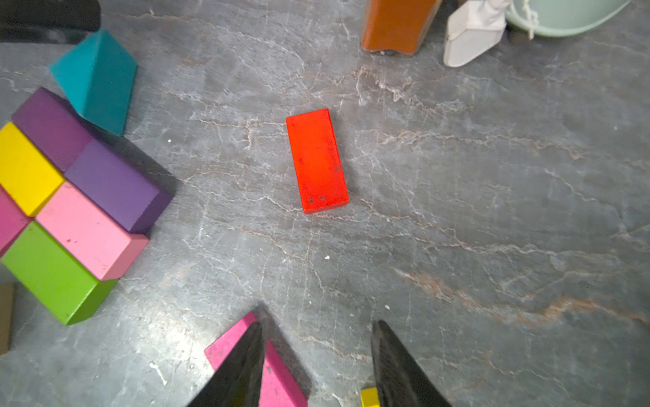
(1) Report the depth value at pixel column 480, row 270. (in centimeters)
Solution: 14 centimeters
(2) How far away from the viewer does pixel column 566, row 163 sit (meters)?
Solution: 0.15 meters
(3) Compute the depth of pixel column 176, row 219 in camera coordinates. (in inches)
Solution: 6 inches
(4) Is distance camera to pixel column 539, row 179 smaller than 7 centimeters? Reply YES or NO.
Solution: NO
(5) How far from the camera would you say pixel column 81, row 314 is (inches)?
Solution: 5 inches
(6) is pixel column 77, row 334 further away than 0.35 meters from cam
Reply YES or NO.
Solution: NO
